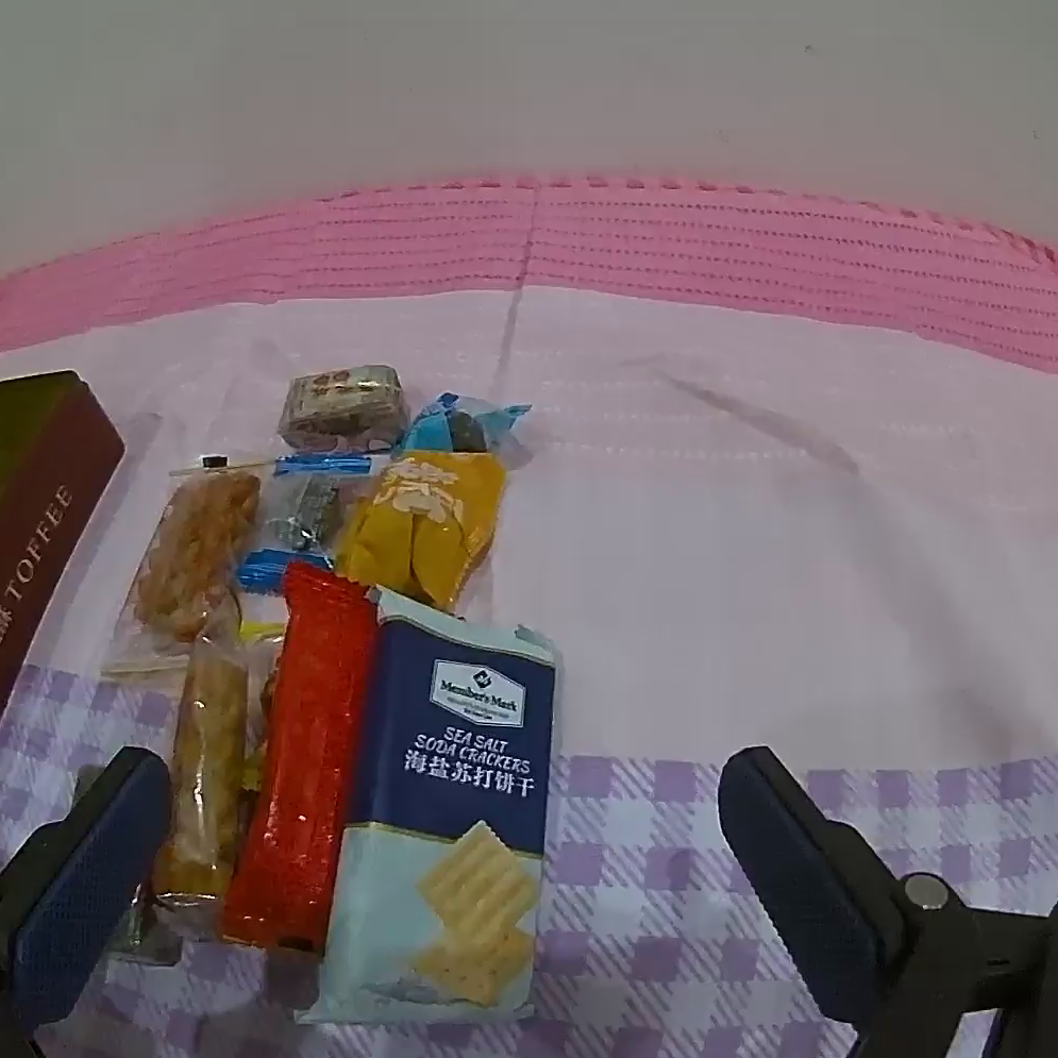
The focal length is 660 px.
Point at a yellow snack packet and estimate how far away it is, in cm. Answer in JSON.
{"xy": [416, 538], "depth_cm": 20.7}
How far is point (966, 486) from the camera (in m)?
0.216
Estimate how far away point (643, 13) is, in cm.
29.0
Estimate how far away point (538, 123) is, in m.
0.371
